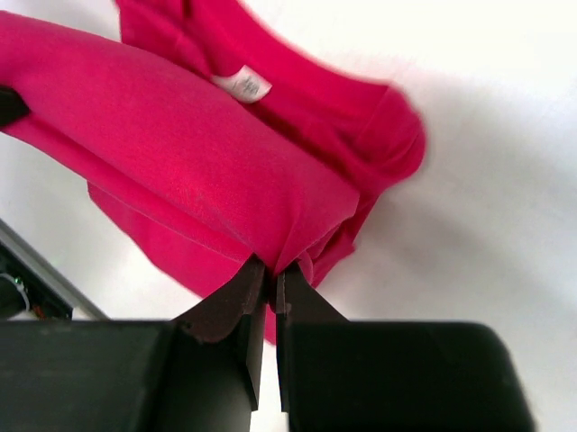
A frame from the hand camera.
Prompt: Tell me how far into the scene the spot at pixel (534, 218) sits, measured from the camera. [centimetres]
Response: 19.0 cm.

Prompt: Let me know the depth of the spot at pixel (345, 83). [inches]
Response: 8.2 in.

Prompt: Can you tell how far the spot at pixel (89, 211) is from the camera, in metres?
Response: 0.376 m.

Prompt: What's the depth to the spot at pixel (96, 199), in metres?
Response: 0.353 m.

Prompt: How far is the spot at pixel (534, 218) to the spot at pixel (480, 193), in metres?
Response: 0.030 m.

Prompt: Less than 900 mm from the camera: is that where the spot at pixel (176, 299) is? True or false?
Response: True.

